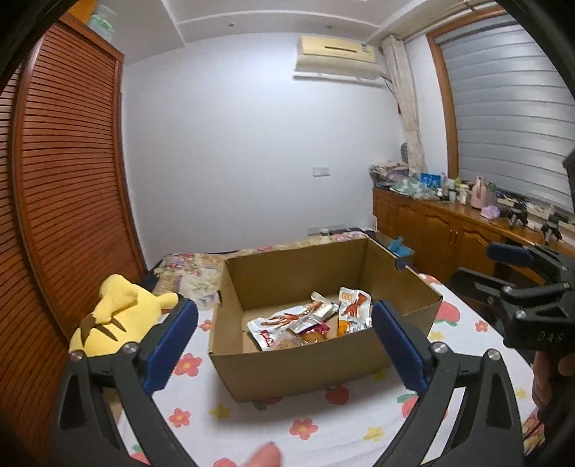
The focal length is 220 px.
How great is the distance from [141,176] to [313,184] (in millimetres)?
1704

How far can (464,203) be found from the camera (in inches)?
50.43

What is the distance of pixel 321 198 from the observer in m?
2.170

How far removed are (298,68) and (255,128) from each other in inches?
28.54

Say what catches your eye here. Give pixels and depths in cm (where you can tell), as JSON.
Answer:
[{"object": "bedsheet", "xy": [288, 424], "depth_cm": 21.3}, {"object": "slatted wooden wardrobe", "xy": [65, 180]}, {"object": "yellow plush toy", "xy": [119, 316], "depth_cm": 49.3}, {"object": "wooden cabinet", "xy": [449, 230], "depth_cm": 122.8}, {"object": "open cardboard box", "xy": [306, 370], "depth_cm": 23.2}]

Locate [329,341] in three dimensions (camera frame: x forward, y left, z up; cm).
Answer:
(21.4, -4.6, -10.8)

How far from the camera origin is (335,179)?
6.983 ft

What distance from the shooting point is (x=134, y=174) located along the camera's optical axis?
67.59 inches

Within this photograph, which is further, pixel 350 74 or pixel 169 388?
pixel 350 74

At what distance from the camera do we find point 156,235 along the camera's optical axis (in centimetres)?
196.5

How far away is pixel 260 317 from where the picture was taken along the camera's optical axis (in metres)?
0.429

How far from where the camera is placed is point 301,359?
0.221 meters

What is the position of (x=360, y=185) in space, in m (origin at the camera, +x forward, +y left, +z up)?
(2.199, -0.797, 0.563)

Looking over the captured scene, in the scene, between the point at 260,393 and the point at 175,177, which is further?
the point at 175,177

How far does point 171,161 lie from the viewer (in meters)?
1.765

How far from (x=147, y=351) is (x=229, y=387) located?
0.222 m

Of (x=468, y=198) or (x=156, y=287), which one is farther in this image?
(x=468, y=198)

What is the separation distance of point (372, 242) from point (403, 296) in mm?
136
